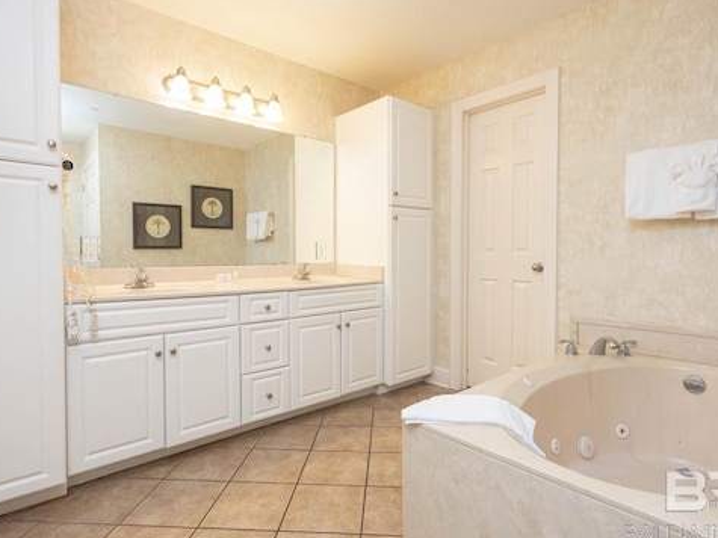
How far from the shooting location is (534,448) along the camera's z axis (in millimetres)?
1193

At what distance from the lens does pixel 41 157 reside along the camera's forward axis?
1.54 meters

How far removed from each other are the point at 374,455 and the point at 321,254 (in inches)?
60.1

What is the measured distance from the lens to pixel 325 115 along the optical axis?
3.08 m

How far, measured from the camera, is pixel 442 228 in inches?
117

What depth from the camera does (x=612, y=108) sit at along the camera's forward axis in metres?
2.08

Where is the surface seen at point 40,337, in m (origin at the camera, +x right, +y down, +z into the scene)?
(-1.21, 0.26, 1.55)

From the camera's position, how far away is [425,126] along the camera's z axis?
293cm

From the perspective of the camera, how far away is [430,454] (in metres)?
1.23

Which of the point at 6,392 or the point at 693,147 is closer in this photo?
the point at 6,392

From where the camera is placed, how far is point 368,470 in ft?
6.09

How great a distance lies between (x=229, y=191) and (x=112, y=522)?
5.94 feet

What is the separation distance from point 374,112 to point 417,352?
1.74 meters

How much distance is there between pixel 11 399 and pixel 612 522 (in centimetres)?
192

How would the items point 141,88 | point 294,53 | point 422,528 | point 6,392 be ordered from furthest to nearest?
point 294,53 > point 141,88 > point 6,392 > point 422,528

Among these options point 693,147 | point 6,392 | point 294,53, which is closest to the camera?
point 6,392

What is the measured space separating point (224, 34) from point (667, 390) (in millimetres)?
3045

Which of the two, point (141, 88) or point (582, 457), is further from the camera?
point (141, 88)

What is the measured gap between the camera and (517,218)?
8.58 feet

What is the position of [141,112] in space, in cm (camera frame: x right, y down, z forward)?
(-121, -87, 227)

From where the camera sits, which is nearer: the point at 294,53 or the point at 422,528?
the point at 422,528

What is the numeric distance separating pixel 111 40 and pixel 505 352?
2.97 meters

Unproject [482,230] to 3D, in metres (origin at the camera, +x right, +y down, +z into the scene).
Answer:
(0.87, -0.27, 2.82)
